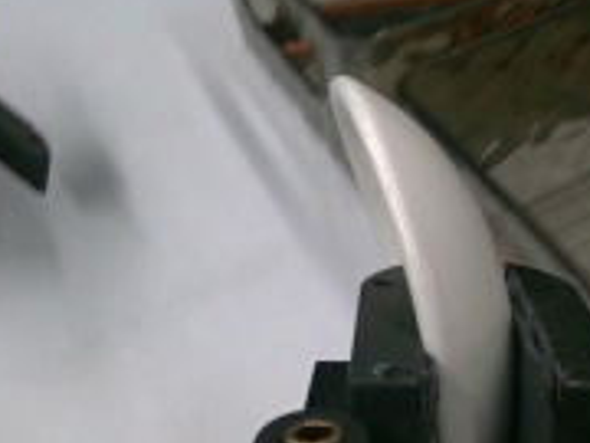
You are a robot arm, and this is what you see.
How long would a straight line from the surface at (x=57, y=96) to the surface at (x=486, y=293) be, in centimeters?

Roughly 33 cm

what is distance between the surface at (x=122, y=47) and the surface at (x=453, y=369)
(Unit: centimeters)

Roughly 35 cm

The surface at (x=122, y=47) is how far from the camera, in centimeters?

Roughly 40 cm

Depth ordering question: the white spoon at pixel (x=440, y=254) in front of the surface at (x=77, y=296) relative to the camera?

Yes

Kindly provide the distance between the white spoon at pixel (x=440, y=254) and the surface at (x=345, y=221). (Unit: centimeters)

Roughly 19 cm

Would the surface at (x=453, y=369) be more than 20 cm from the camera in this shot?

No

How long would a straight line from the surface at (x=77, y=296) to the surface at (x=188, y=267) be, in centimeters?

Roughly 4 cm

